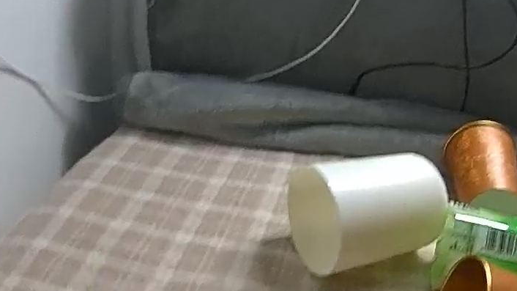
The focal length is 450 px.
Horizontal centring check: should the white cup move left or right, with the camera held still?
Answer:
Left.
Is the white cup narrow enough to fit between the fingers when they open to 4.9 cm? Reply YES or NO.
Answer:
NO.
